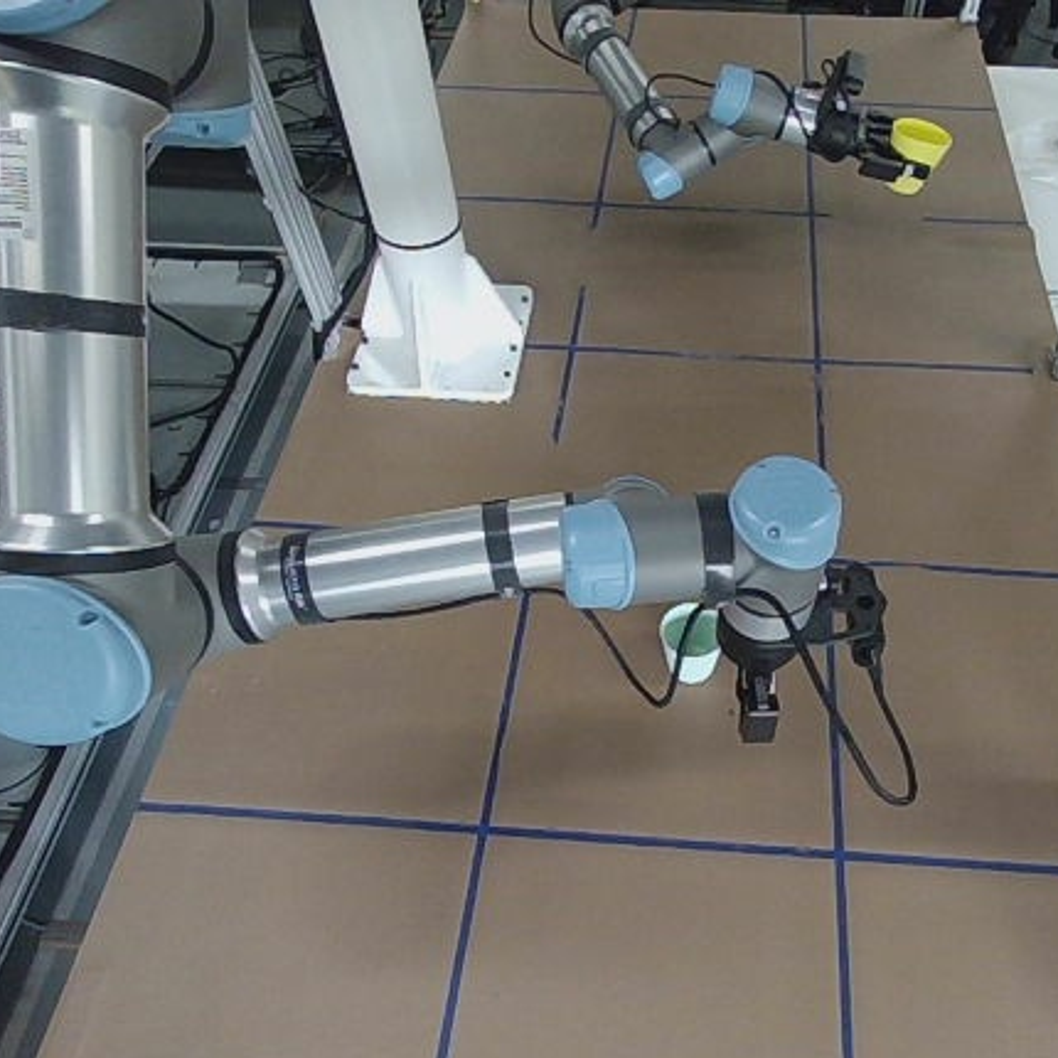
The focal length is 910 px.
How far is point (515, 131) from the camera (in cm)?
185.9
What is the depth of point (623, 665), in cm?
114.3
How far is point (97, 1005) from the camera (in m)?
0.92
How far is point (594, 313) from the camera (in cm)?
153.0
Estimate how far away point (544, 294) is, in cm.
156.2
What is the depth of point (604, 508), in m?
0.64
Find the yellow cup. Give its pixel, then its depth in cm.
(911, 136), 132.3 cm
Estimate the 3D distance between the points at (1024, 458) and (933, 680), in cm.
42.0
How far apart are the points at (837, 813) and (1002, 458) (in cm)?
62.5
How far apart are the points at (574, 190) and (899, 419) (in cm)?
80.2
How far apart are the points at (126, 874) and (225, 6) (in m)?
0.85
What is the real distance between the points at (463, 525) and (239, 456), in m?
1.97
